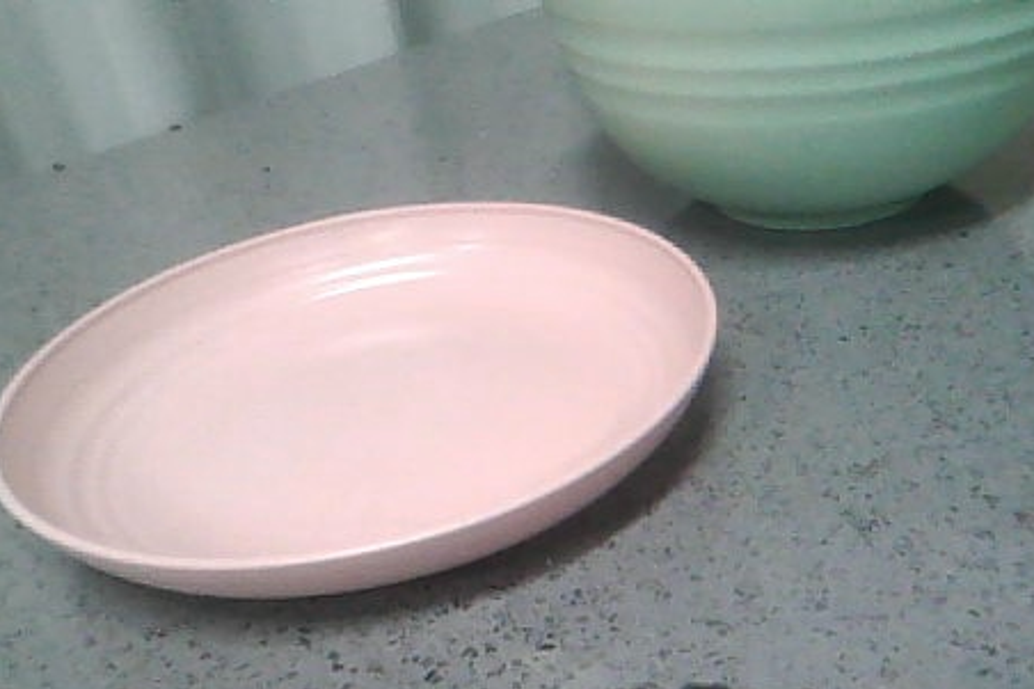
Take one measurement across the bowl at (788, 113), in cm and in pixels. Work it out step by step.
Physical size ~ 14.2 cm
Edge pixels: (598, 114), (1032, 114)
Apparent size = 1032 - 598 = 434 px
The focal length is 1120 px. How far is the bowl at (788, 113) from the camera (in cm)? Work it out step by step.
Depth = focal length * physical size / apparent size = 1120 * 14.2 / 434 = 36.6 cm
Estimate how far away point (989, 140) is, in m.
0.367
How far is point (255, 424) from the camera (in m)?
0.335
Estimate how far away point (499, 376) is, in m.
0.343
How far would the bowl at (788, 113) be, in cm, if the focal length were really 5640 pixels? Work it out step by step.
Depth = focal length * physical size / apparent size = 5640 * 14.2 / 434 = 184.5 cm
